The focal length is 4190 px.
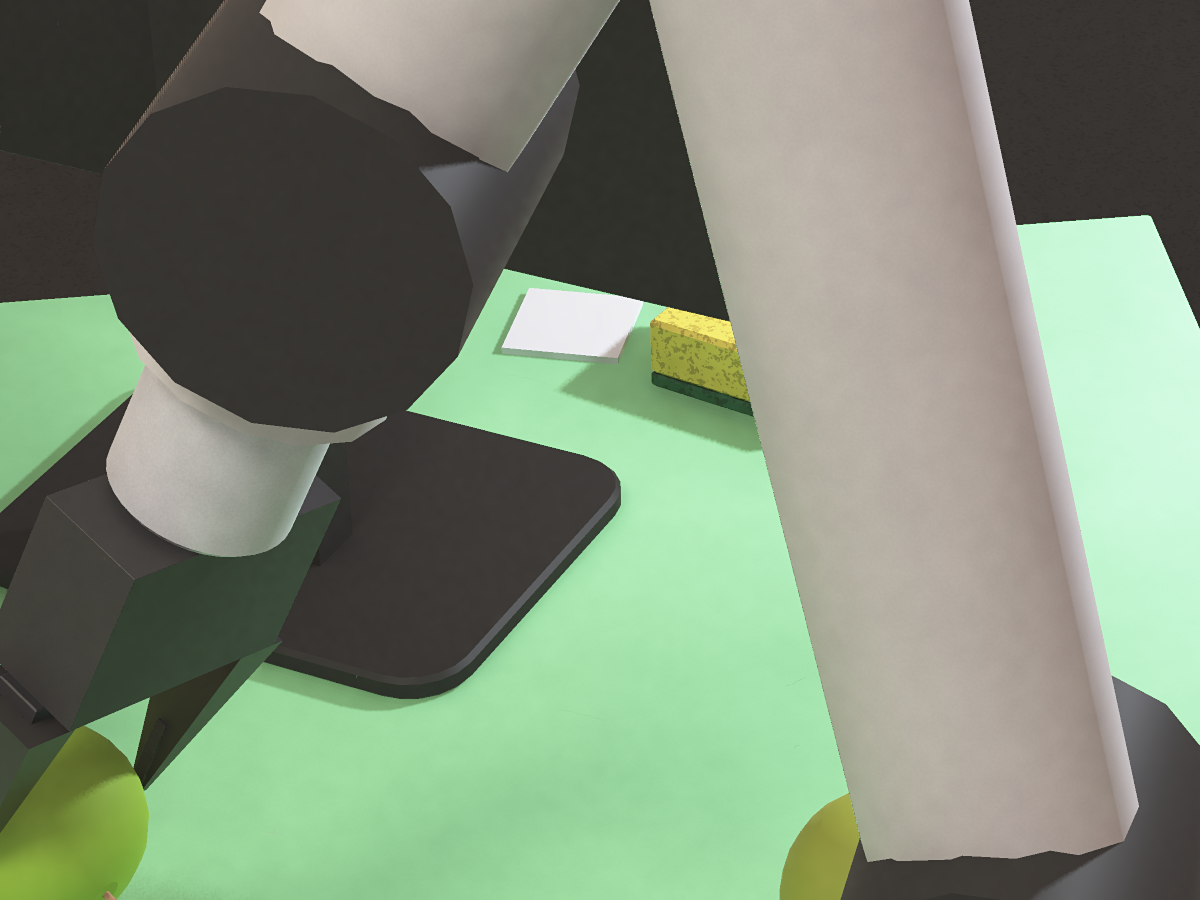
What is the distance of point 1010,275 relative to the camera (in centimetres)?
111.8

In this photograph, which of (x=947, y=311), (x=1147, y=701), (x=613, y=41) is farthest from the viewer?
(x=613, y=41)

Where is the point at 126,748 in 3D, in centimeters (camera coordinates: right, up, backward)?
(-17.5, -11.0, -154.7)

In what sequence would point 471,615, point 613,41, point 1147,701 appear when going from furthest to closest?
point 471,615 > point 613,41 > point 1147,701

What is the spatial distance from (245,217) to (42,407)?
646 millimetres

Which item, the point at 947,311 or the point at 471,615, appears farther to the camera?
the point at 471,615

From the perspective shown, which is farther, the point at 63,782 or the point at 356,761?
the point at 356,761

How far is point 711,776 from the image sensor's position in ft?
4.995

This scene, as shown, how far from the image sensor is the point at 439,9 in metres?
1.086

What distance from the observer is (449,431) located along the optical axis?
5.598ft

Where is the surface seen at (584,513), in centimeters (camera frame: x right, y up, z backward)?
(-0.6, -2.5, -165.3)

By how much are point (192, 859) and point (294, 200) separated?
0.437m

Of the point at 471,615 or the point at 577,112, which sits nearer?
the point at 577,112

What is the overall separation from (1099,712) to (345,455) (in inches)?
19.96

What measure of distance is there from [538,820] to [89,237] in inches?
90.77

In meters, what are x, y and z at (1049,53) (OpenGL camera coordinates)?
(0.428, 0.378, -3.990)

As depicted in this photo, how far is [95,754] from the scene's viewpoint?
1.307 meters

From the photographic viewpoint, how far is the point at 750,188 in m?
1.088

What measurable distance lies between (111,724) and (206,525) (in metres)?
0.364

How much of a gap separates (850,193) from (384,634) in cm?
54.5

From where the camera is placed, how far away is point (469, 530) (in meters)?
1.645

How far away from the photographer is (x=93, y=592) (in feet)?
3.977

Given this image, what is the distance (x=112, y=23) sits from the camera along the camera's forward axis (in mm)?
1572
